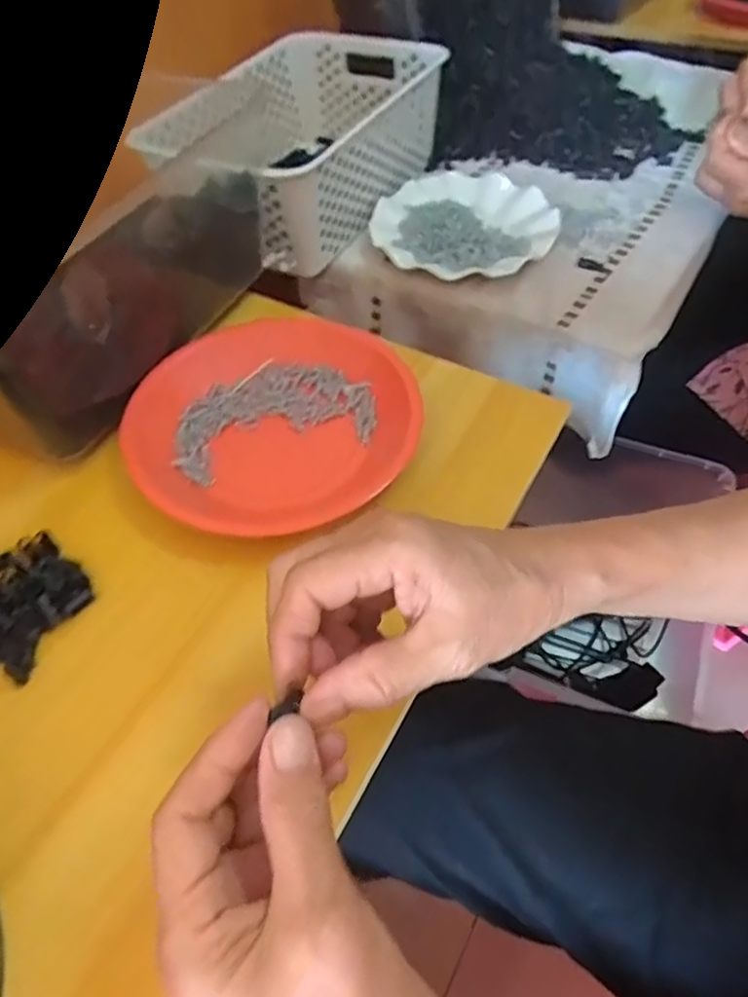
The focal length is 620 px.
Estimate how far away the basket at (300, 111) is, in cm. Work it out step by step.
Edge pixels: (448, 51), (260, 239)
Actual size ≈ 28.8 cm
Size in the image = sqrt((448 - 260)^2 + (239 - 51)^2) = 266 px
Distance from the camera = focal length * actual size / size in the image = 620 * 28.8 / 266 = 67.1 cm
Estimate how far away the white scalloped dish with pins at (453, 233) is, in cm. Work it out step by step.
Edge pixels: (368, 225), (561, 225)
Actual size ≈ 20.1 cm
Size in the image = 561 - 368 = 193 px
Distance from the camera = focal length * actual size / size in the image = 620 * 20.1 / 193 = 64.6 cm
